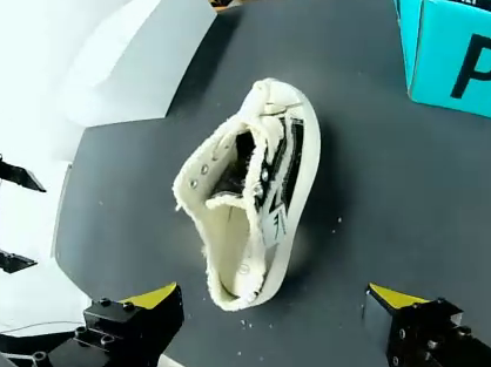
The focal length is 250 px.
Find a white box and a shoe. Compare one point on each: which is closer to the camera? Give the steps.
White box: at (138, 48), depth ≈ 29.5 cm
Shoe: at (249, 194), depth ≈ 18.6 cm
Comparison: 18.6 < 29.5
Closer to the camera: shoe
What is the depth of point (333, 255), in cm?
25.4
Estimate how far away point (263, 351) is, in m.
0.254
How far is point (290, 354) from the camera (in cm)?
24.3
